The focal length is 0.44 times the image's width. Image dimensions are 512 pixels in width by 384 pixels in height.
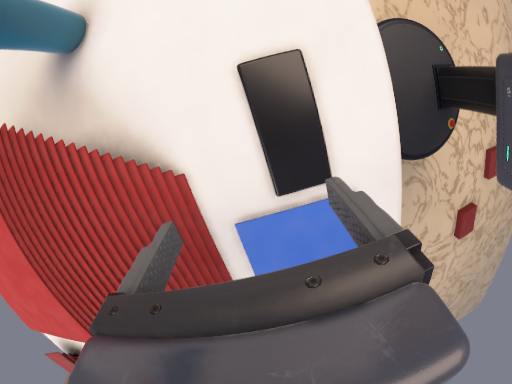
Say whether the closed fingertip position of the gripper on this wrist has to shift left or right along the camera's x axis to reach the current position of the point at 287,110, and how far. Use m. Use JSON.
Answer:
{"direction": "right", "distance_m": 0.036}

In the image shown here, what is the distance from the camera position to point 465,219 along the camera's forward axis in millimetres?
1114

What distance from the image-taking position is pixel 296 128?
0.222 meters

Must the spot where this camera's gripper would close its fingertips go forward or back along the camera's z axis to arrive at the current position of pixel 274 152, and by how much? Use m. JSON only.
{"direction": "forward", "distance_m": 0.076}

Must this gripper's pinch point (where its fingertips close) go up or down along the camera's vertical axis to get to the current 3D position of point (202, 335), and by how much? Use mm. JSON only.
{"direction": "down", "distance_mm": 23}

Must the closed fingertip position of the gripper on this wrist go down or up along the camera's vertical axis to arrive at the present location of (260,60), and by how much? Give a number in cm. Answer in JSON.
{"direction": "up", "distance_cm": 14.3}

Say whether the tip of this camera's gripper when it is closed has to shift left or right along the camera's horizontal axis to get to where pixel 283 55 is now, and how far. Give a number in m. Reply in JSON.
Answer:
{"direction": "right", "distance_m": 0.031}

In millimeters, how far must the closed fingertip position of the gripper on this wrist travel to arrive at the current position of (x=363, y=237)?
82

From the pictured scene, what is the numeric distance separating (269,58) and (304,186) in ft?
0.462

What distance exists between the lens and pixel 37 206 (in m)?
0.171

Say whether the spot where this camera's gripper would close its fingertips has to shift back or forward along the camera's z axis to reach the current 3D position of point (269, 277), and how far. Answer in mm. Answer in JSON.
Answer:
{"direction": "back", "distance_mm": 91}

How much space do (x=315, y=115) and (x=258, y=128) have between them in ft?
0.198

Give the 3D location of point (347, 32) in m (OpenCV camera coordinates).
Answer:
(0.099, -0.172, 0.187)

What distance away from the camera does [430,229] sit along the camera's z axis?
1207 millimetres

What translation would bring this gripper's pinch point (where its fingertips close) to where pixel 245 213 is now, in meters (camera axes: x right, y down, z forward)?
(-0.008, 0.011, 0.112)

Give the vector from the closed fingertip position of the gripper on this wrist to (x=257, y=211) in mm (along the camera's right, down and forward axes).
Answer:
(6, 8, 111)

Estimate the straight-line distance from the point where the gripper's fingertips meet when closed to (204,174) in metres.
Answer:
0.111

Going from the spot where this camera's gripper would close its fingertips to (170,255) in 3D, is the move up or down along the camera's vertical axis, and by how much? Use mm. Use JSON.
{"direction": "down", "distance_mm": 27}

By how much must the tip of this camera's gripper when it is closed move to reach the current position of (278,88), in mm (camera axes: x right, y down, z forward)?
(27, -117, 50)
